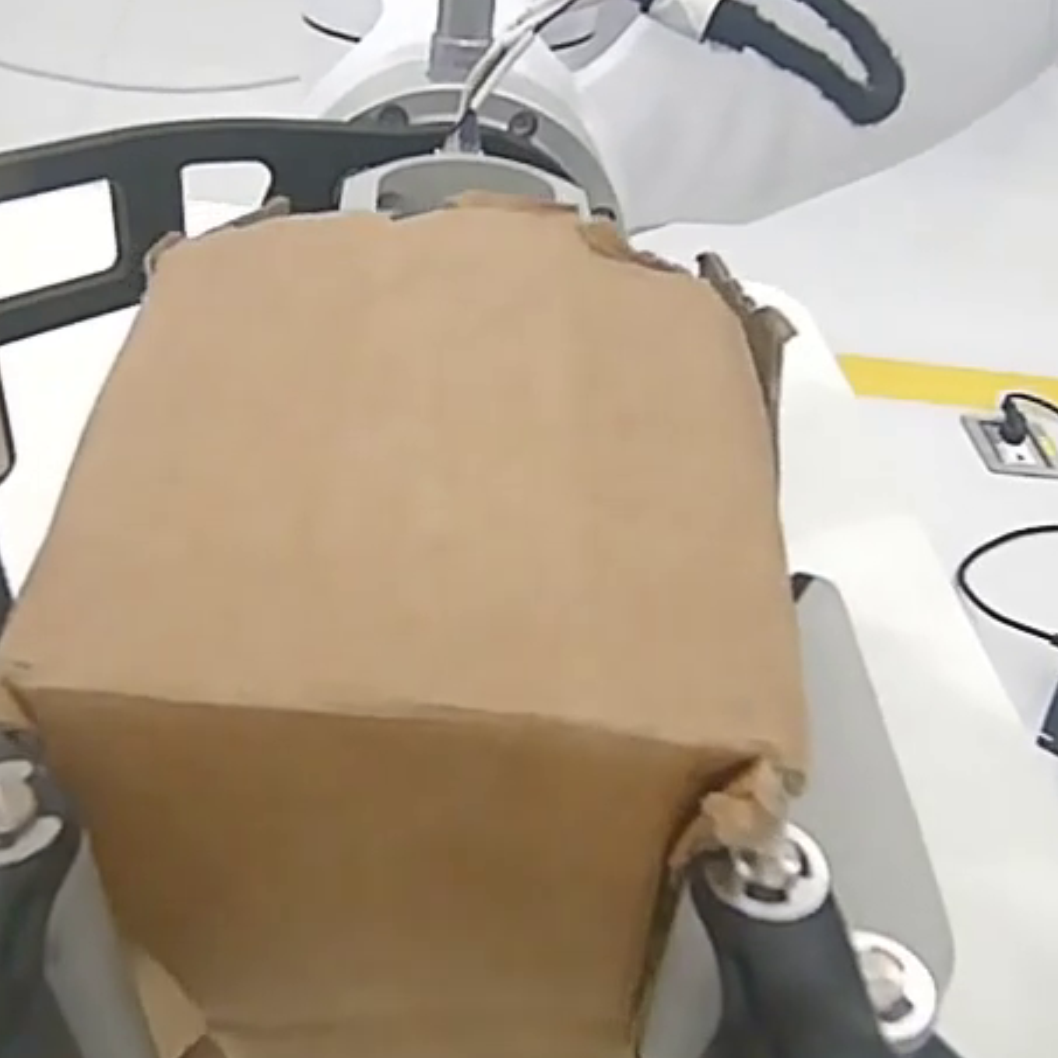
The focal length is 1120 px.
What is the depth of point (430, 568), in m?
0.100
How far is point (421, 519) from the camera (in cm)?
10.3
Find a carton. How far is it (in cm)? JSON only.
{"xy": [398, 645], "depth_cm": 9.4}
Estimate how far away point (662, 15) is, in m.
0.191
